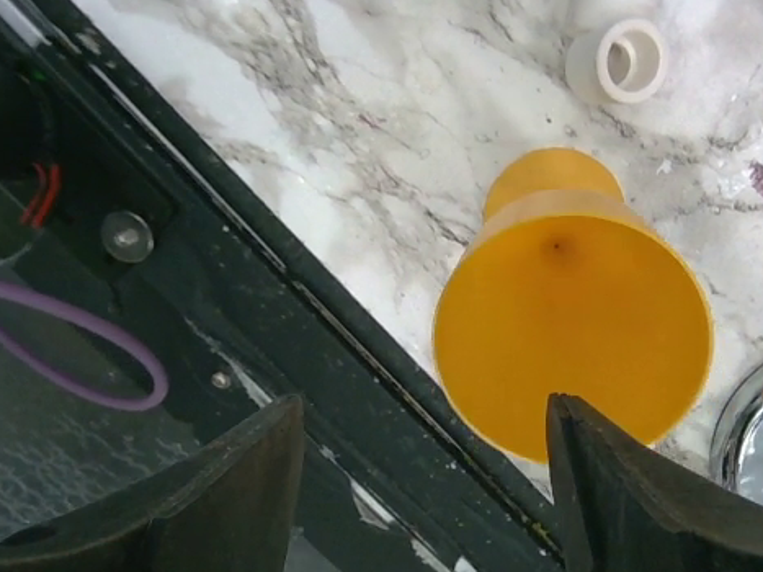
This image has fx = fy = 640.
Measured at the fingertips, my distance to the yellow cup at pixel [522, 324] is 3.1 in.
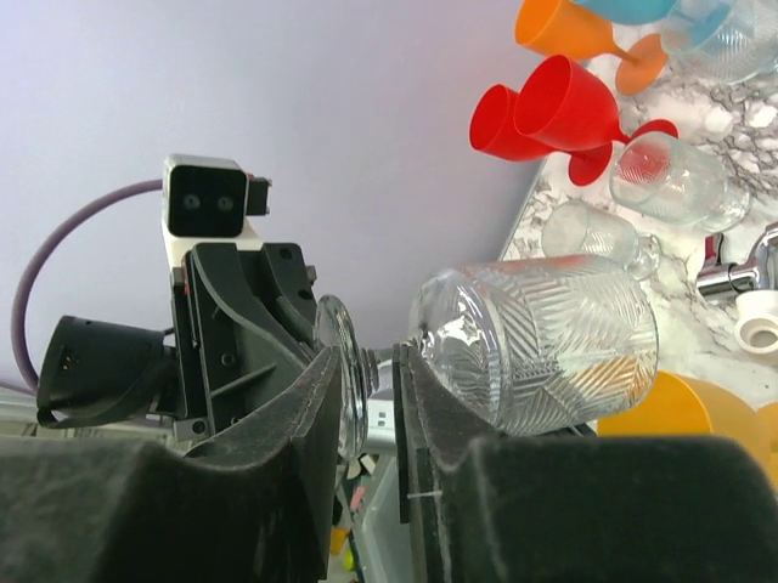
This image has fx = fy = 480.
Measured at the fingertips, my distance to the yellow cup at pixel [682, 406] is 9.8 in.
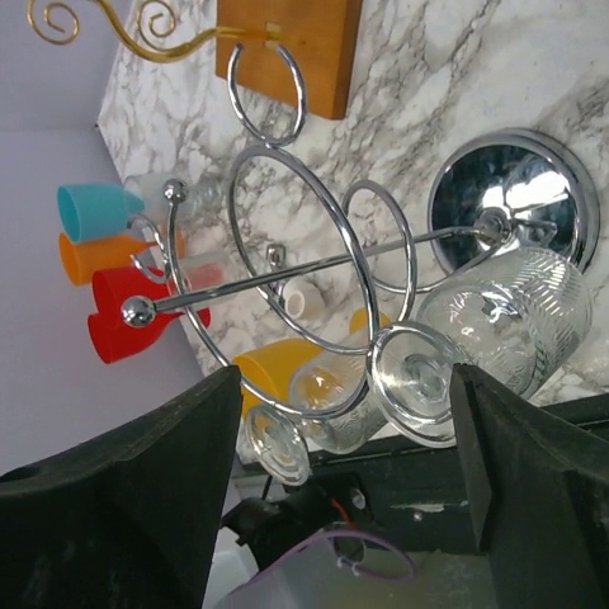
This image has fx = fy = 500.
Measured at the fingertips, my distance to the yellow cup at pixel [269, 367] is 11.9 in.
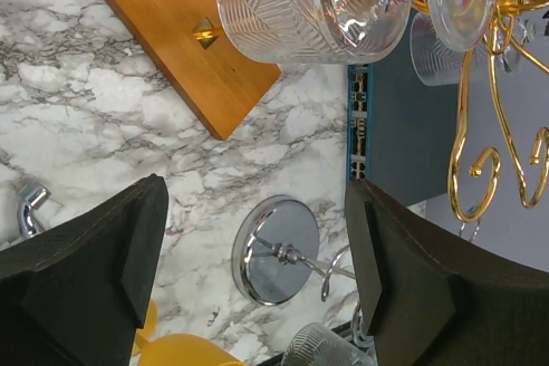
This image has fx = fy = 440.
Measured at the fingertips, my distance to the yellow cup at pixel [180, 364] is 10.2 in.
